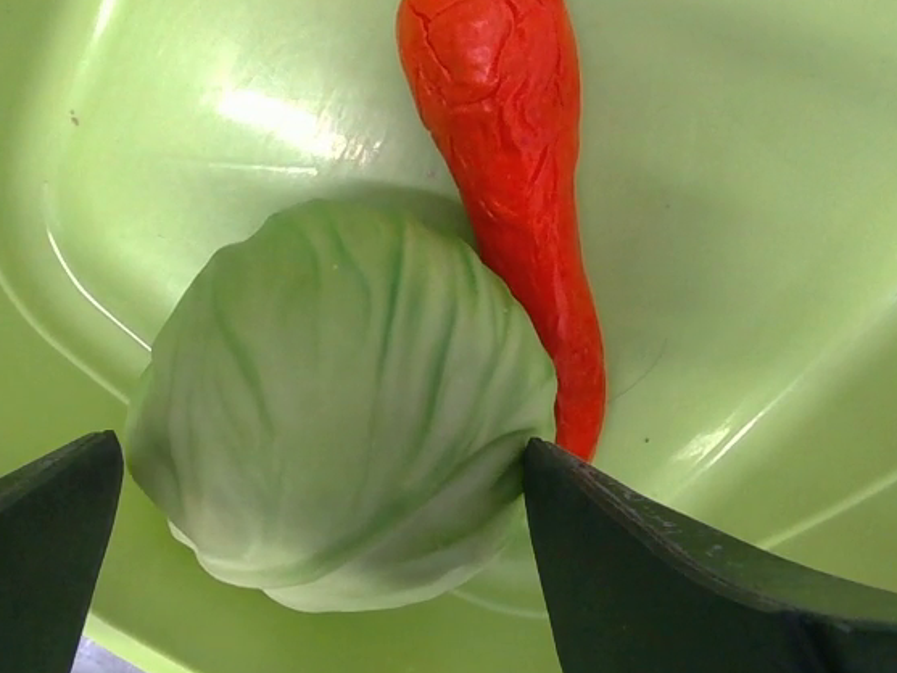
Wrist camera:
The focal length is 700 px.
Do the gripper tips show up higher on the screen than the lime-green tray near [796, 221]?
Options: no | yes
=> no
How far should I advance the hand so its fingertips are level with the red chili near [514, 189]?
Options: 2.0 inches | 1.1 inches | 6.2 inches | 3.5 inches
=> 2.0 inches
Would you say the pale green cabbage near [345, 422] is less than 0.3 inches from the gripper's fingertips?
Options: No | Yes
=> No
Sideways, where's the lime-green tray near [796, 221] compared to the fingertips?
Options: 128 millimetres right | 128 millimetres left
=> 128 millimetres right
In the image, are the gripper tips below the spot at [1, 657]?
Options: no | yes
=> no
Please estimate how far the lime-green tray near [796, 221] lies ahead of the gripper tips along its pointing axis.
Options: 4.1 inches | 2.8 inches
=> 2.8 inches
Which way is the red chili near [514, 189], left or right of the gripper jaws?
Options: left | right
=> right
